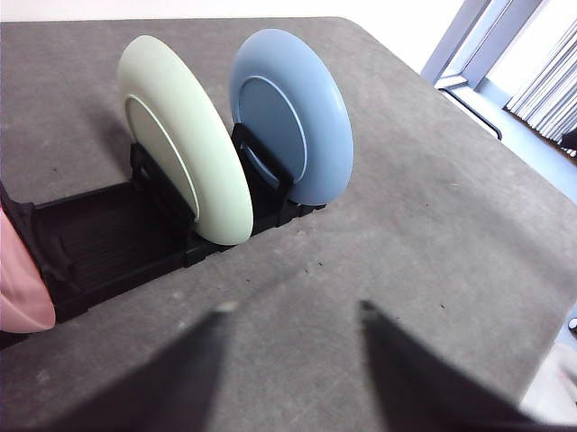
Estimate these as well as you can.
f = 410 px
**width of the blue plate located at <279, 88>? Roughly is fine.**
17 cm

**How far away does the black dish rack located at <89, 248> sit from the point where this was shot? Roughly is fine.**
39 cm

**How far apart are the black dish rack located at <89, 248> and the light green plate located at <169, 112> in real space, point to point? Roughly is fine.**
18 cm

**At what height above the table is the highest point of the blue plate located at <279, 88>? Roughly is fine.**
20 cm

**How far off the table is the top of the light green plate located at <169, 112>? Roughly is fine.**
20 cm

